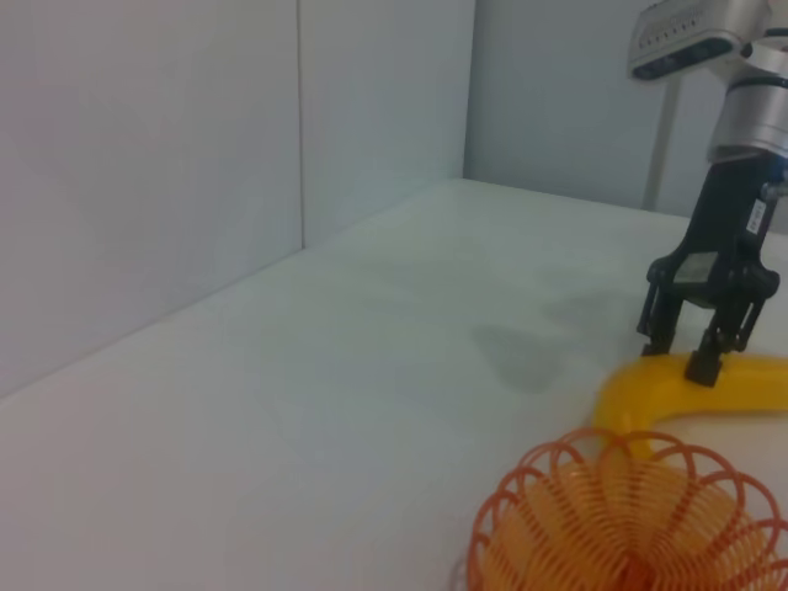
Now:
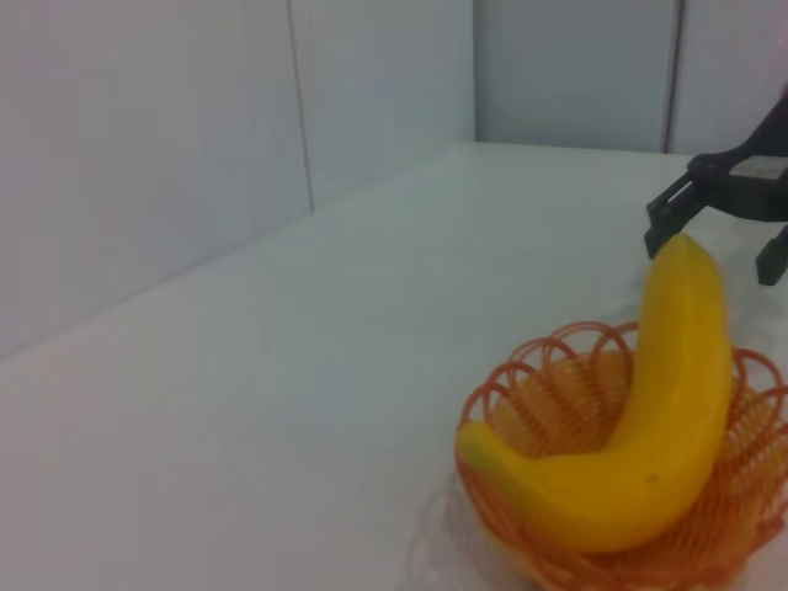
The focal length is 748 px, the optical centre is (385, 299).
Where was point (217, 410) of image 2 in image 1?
[216, 475]
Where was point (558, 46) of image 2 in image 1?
[555, 95]
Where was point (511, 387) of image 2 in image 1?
[519, 492]
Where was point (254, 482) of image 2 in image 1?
[256, 563]
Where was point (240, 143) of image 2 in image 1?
[244, 180]
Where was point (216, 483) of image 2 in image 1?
[218, 562]
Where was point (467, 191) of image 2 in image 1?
[458, 236]
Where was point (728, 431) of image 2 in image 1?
[721, 553]
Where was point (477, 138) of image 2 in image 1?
[465, 174]
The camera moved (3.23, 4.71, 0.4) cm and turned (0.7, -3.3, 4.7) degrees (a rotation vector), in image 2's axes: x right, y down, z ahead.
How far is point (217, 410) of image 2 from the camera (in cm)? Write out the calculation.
In image 1: (216, 475)
Lens distortion: small
With the camera's turn undone = (216, 475) rotated by (-0.7, 3.3, -4.7) degrees = (275, 494)
Shift in y = 494 - 410 = 84 px
Pixels from centre = 494 - 299 = 195 px
Depth = (focal length * move down - pixels from centre * move ahead) / shift = (748 * 4.71 - 195 * 0.4) / 84 = (3523.08 - 78) / 84 = 3445.08 / 84 = 41.0 cm
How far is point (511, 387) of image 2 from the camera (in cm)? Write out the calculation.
In image 1: (519, 492)
Lens distortion: small
With the camera's turn undone = (519, 492) rotated by (-0.7, 3.3, -4.7) degrees = (581, 491)
Shift in y = 491 - 387 = 104 px
Pixels from centre = 491 - 299 = 192 px
Depth = (focal length * move down - pixels from centre * move ahead) / shift = (748 * 4.71 - 192 * 0.4) / 104 = (3523.08 - 76.8) / 104 = 3446.28 / 104 = 33.1 cm
